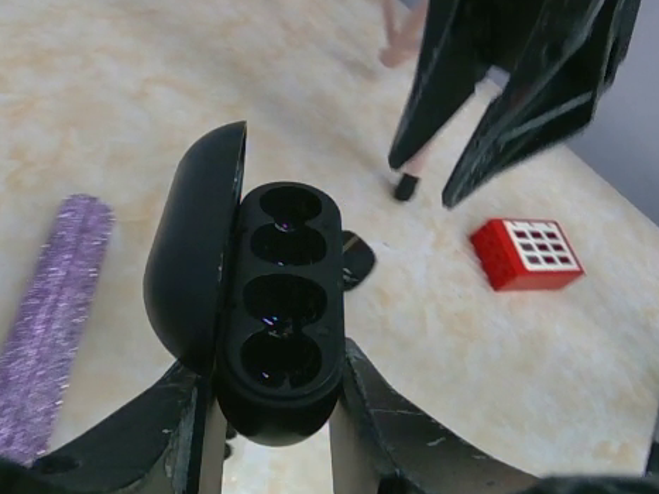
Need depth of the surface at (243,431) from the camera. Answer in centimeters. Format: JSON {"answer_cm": 10.7}
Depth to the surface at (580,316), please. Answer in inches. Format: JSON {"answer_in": 25.0}
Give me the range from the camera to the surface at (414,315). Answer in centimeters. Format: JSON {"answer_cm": 52.8}
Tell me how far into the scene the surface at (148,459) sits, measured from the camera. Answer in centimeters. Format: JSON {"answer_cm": 7.3}
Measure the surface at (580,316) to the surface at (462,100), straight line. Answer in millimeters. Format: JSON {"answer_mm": 394}
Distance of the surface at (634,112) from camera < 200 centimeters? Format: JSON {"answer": true}
